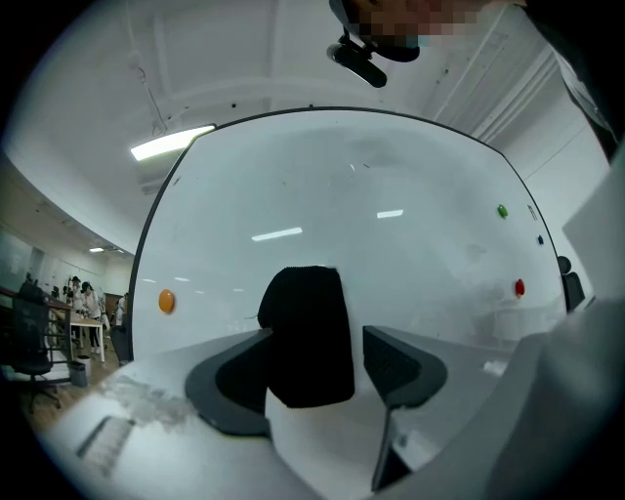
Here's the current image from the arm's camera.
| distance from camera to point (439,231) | 0.157 meters |
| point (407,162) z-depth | 0.203 meters |
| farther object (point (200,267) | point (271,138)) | point (271,138) |
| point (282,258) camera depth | 0.155 meters |
